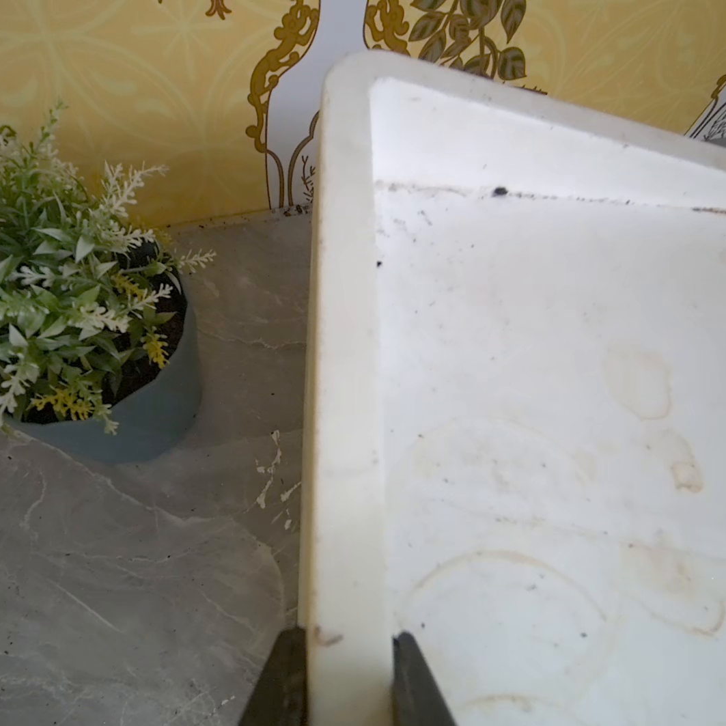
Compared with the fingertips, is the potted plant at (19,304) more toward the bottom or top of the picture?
top
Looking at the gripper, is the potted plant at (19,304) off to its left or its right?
left
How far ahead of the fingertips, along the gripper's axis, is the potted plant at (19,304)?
0.123 metres
